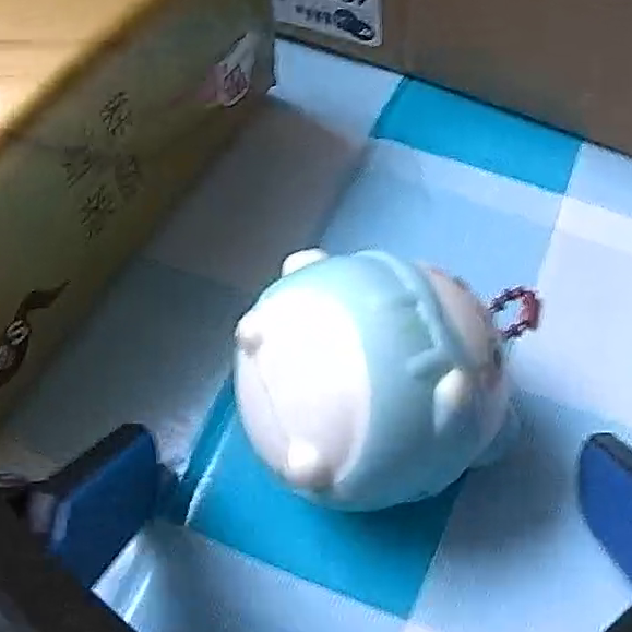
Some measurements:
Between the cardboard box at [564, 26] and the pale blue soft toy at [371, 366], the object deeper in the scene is the cardboard box.
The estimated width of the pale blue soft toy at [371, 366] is 5 centimeters.
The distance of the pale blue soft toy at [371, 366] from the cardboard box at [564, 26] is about 11 centimeters.
